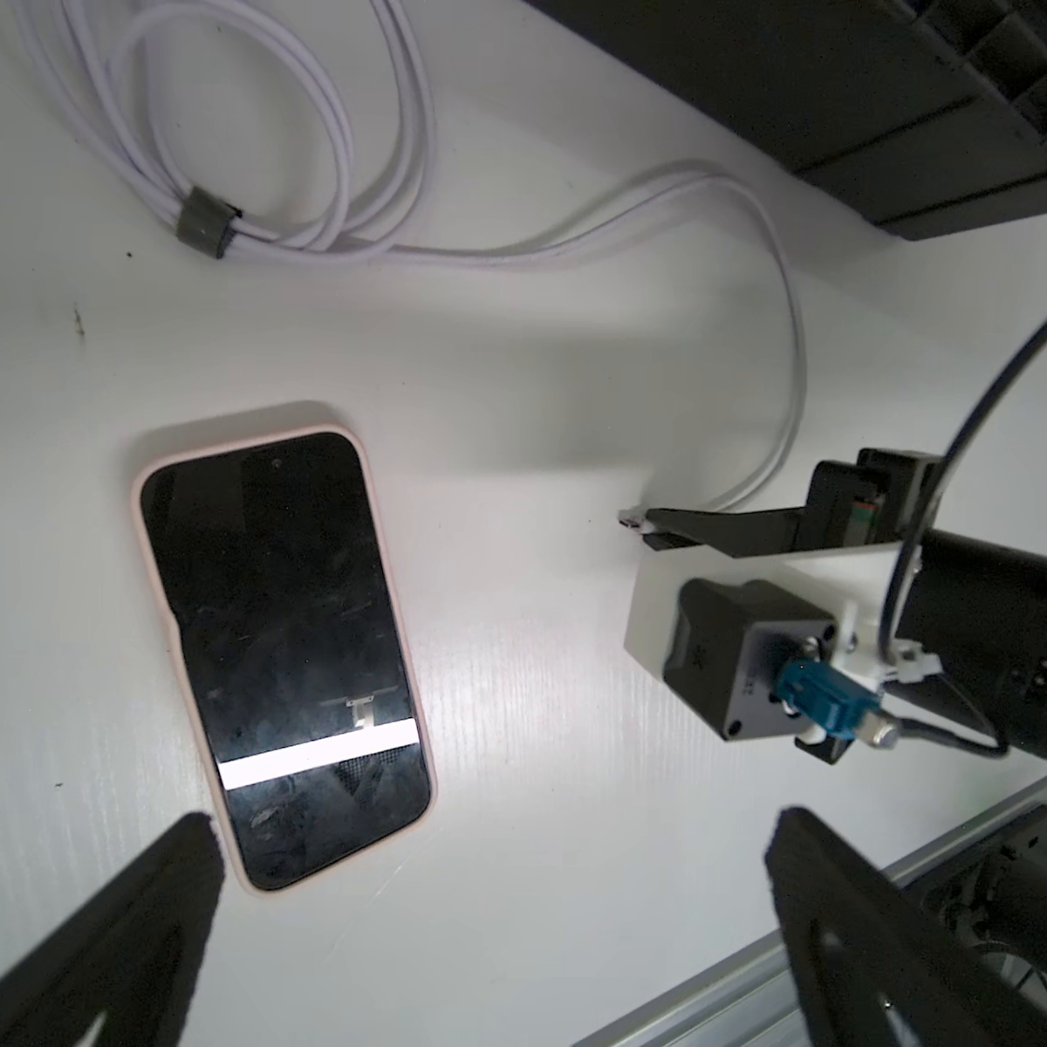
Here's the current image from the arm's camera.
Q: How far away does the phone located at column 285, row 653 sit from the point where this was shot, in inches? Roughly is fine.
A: 8 in.
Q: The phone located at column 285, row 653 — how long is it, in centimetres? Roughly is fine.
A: 15 cm.
